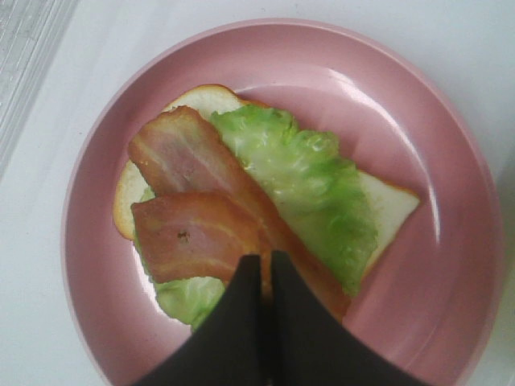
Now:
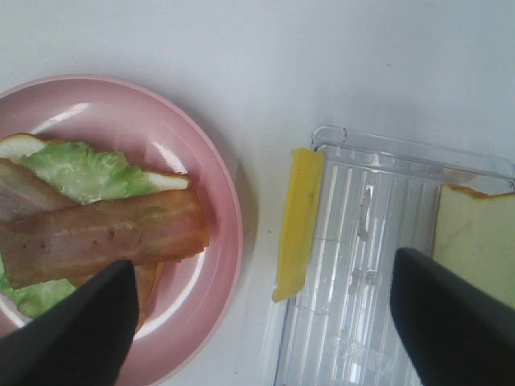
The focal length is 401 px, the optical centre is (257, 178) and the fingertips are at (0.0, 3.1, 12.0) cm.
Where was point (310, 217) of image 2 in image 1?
out of view
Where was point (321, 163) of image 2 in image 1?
out of view
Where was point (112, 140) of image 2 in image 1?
[319, 119]
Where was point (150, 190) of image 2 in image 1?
[361, 199]
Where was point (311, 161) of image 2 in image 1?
out of view
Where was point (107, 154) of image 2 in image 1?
[316, 135]
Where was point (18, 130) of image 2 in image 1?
[215, 81]
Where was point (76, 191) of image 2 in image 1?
[263, 173]
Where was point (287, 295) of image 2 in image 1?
out of view
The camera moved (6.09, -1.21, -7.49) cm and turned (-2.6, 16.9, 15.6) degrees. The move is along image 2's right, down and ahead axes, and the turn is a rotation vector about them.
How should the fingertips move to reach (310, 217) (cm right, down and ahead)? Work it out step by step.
In image 1: out of view, so can't triangulate
Depth by eye: about 24.6 cm
Right of the camera = (x - centre x) * depth / focal length = (310 - 257) * 24.6 / 401 = 3.3 cm
Down from the camera = (y - centre y) * depth / focal length = (217 - 178) * 24.6 / 401 = 2.4 cm
From the fingertips = (right, down, depth) - fingertips = (3.3, 2.4, 24.6) - (0.0, 3.1, 12.0) = (3.3, -0.7, 12.6) cm
Is that point where the fingertips would close? no
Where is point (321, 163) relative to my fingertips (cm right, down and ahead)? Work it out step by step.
In image 1: out of view, so can't triangulate
Depth by eye: about 25.3 cm
Right of the camera = (x - centre x) * depth / focal length = (321 - 257) * 25.3 / 401 = 4.0 cm
Down from the camera = (y - centre y) * depth / focal length = (163 - 178) * 25.3 / 401 = -0.9 cm
From the fingertips = (right, down, depth) - fingertips = (4.0, -0.9, 25.3) - (0.0, 3.1, 12.0) = (4.0, -4.0, 13.3) cm
Is that point where the fingertips would close? no
